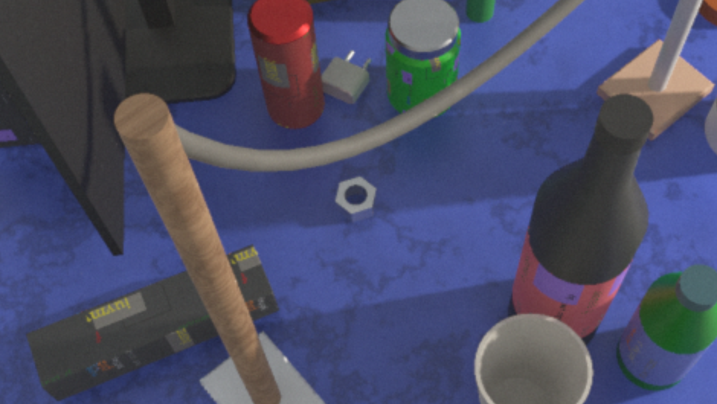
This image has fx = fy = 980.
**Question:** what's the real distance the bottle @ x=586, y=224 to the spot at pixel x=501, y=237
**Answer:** 23.6 cm

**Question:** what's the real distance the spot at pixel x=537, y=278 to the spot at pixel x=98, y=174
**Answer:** 31.9 cm

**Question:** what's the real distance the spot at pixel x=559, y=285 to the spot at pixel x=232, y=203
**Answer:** 32.4 cm

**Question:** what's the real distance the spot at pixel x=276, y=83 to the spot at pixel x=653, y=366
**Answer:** 38.4 cm

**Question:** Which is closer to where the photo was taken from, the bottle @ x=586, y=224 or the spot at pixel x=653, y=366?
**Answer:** The bottle @ x=586, y=224

